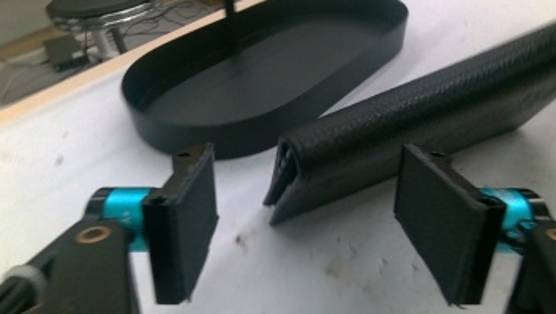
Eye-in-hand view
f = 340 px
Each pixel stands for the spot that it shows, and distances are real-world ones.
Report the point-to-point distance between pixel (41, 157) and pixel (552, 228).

29.5 centimeters.

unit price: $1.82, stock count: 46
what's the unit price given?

the unit price is $1.82.

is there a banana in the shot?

no, there's no banana in view.

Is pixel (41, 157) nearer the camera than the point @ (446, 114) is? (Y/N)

N.

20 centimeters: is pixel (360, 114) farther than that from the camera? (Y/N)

N.

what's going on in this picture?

a gripper with two black pads is held open around the end of a folded black textured item on a white surface, with a black oval tray behind it.

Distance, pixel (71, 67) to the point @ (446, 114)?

216.7 centimeters.

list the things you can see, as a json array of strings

["black oval tray", "folded black textured item", "white tabletop", "gripper fingers with black pads", "stool", "cables"]

